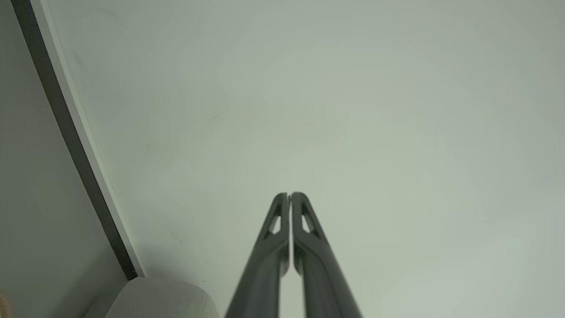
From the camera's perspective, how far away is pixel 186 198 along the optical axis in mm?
668

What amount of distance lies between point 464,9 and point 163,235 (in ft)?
2.92

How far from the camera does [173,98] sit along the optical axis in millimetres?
535

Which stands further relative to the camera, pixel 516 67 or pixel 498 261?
pixel 498 261

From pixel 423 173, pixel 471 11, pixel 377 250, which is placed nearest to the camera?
pixel 471 11

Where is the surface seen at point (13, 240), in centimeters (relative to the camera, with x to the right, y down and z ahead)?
(-49.6, 15.1, 43.5)

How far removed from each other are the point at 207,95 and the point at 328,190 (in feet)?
1.18

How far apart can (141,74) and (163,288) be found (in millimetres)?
509

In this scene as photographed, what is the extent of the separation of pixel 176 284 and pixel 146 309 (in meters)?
0.09

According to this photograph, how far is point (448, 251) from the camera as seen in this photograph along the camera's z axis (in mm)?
693

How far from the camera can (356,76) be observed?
500 millimetres

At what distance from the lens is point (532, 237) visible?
63.0cm

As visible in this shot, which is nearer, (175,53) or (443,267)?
(175,53)

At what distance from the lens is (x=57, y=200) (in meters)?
0.53

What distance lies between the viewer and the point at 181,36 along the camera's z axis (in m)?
0.48

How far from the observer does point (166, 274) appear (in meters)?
0.82

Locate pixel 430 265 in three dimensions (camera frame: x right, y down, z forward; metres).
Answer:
(0.431, 0.310, 0.725)

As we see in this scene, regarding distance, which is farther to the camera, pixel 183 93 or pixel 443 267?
pixel 443 267

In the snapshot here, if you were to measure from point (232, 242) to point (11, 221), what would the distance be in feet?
1.59

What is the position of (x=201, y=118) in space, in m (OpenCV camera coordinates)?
(-0.179, -0.089, 0.556)

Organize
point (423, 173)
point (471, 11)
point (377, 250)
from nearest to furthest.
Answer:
point (471, 11), point (423, 173), point (377, 250)

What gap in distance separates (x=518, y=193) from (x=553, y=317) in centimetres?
59.7

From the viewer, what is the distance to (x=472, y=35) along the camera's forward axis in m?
0.45
